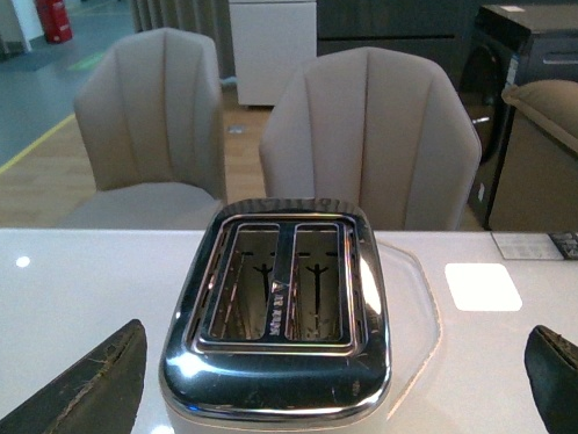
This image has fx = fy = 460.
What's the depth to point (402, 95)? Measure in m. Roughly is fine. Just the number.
1.08
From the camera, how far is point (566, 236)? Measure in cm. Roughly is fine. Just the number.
72
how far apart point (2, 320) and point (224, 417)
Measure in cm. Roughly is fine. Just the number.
48
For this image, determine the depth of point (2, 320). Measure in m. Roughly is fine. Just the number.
0.61
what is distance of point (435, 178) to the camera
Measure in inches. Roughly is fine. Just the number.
42
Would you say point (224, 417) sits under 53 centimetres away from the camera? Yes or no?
Yes
